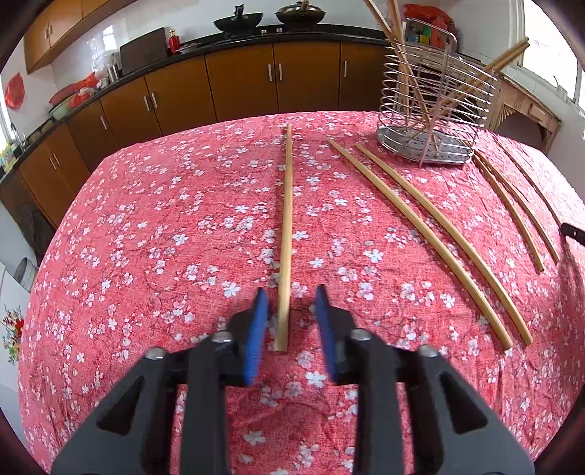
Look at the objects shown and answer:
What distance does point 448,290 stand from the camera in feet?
0.396

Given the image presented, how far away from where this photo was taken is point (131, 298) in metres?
0.126

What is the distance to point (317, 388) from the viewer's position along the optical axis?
9.3 centimetres

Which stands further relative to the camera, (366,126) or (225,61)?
(225,61)

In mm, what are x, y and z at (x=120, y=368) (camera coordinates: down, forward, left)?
(83, 93, 108)

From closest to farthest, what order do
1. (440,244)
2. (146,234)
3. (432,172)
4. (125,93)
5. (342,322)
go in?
(342,322)
(440,244)
(146,234)
(432,172)
(125,93)

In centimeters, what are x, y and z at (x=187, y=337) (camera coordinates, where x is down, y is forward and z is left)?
(5.8, 11.1, 6.1)

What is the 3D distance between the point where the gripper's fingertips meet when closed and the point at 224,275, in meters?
0.044

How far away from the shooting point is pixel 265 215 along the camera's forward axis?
16.9 cm

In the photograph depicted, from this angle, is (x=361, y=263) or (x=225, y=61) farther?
(x=225, y=61)

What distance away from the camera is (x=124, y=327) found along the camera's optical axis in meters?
0.111

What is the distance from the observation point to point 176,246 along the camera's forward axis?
15.3cm

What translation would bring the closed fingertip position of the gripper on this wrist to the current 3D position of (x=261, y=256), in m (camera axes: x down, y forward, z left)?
(-0.022, 0.014, 0.020)

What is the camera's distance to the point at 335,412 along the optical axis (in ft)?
0.277

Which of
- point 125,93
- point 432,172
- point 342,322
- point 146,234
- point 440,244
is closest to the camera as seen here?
point 342,322

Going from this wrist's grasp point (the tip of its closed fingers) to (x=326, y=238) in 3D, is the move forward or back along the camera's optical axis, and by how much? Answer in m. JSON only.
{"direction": "forward", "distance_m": 0.022}

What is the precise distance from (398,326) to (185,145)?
0.301 meters

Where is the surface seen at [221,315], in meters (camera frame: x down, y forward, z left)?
(0.045, 0.120, 0.040)

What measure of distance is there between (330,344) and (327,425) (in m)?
0.054

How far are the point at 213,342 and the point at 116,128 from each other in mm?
1611

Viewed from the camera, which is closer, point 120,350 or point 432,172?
point 120,350

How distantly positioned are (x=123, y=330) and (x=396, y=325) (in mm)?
172

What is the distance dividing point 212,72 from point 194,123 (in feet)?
1.107

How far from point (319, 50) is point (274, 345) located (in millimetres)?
1336

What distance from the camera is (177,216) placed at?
0.173 metres

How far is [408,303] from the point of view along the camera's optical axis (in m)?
0.119

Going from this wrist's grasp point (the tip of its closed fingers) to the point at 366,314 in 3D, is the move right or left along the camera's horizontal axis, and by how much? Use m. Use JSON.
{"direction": "right", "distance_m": 0.043}
